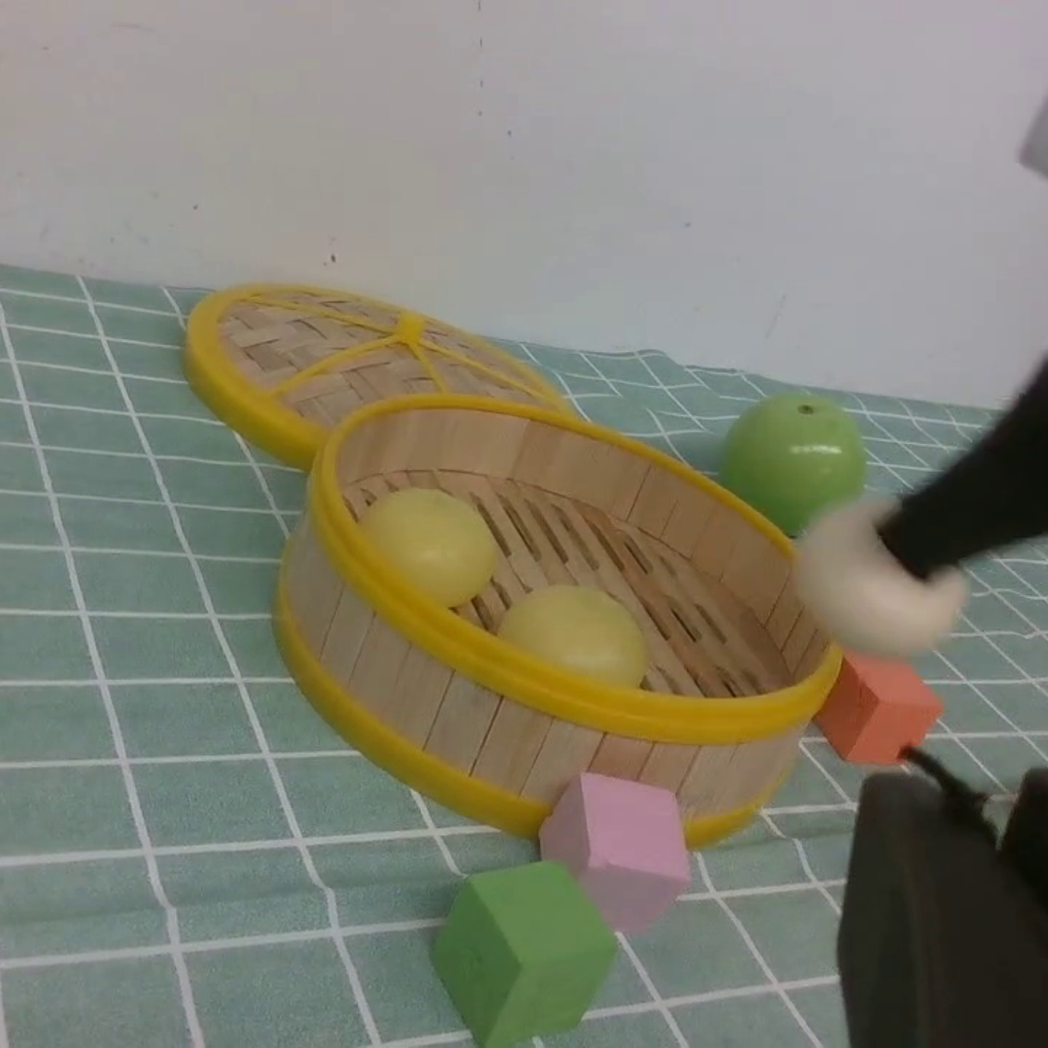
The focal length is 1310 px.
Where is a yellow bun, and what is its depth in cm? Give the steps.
Position in the image: (424, 529)
Edges: (389, 495), (483, 589)
Size in the image = √((483 - 389)² + (589 - 495)²) = 133 px
Physical size ≈ 5.1 cm
Distance = focal length × physical size / size in the image = 1310 × 5.1 / 133 = 50.2 cm
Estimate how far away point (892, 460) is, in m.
0.927
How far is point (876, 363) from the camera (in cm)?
103.7
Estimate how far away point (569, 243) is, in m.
0.859
